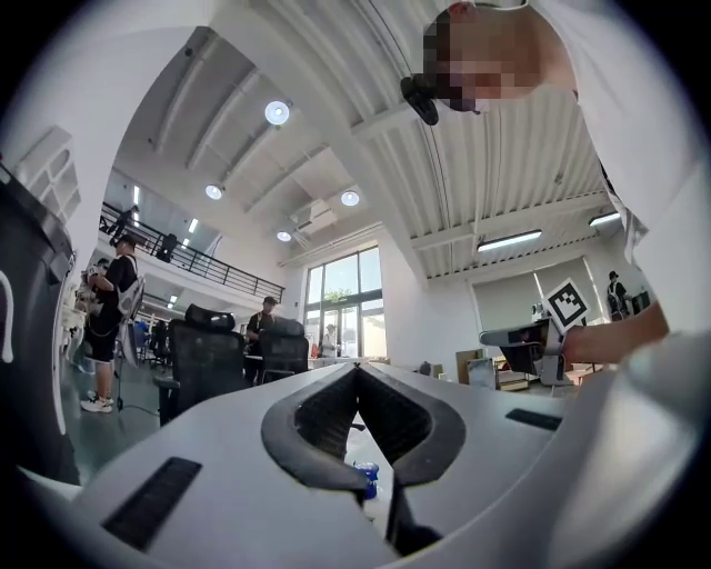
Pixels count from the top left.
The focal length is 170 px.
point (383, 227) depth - 517 centimetres.
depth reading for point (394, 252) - 503 centimetres.
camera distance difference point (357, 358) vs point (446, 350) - 84 centimetres.
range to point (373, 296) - 512 centimetres.
